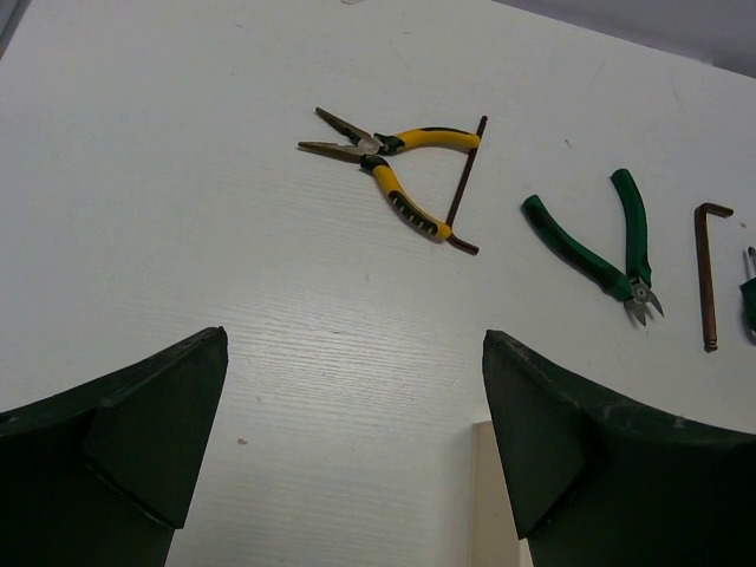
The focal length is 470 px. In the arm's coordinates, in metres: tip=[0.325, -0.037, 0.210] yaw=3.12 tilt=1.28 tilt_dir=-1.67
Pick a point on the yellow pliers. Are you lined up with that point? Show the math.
Yellow pliers: pixel (388, 181)
Where the gripper would land if it went straight down: (299, 413)
Offset right in the picture ≈ 0.062 m
Offset up in the picture ≈ 0.192 m
Picture right, in the arm's axes = (cos(yaw), sin(yaw)) = (cos(3.12), sin(3.12)) = (-1.000, 0.022)
Picture up, in the arm's axes = (-sin(yaw), cos(yaw)) = (-0.022, -1.000)
Move = offset right * picture right + offset up * picture up = 0.062 * (-1.000, 0.022) + 0.192 * (-0.022, -1.000) = (-0.066, -0.191) m
New position = tip + move = (0.325, -0.037) + (-0.066, -0.191) = (0.259, -0.228) m
Distance to move = sqrt((-0.066)^2 + (-0.191)^2) = 0.202 m
Lined up (within 0.02 m)? 0.202 >= 0.02, so no
